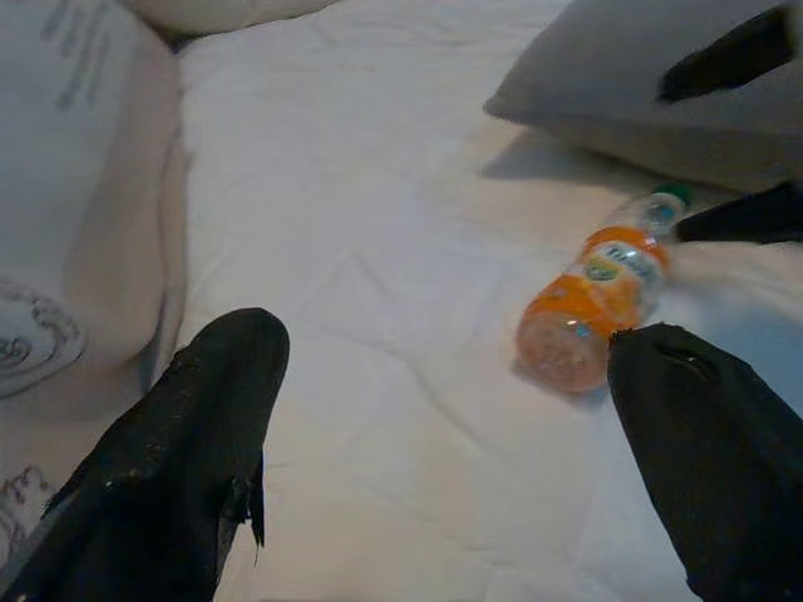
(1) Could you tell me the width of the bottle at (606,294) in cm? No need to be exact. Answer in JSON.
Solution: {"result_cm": 5}
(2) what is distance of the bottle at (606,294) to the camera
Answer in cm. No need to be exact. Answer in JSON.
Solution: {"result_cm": 27}
